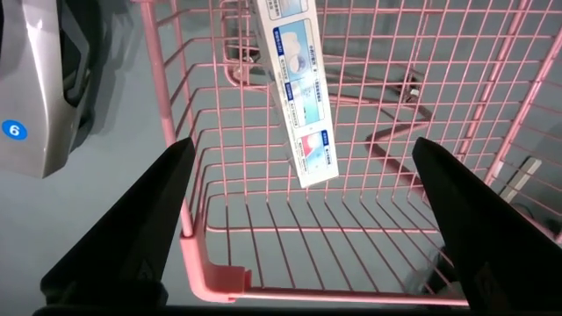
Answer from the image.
### Let me know the depth of the long white box near column 299, row 88. Roughly is fine.
approximately 228 millimetres

### Let me know the depth of the grey machine near column 36, row 88. Roughly is fine.
approximately 640 millimetres

### Let me know the depth of pixel column 20, row 144. Roughly is fine.
approximately 717 millimetres

### Let me know the depth of pixel column 112, row 126. Roughly is fine.
approximately 959 millimetres

### Let me know the depth of pixel column 239, row 171. Roughly is fine.
approximately 965 millimetres

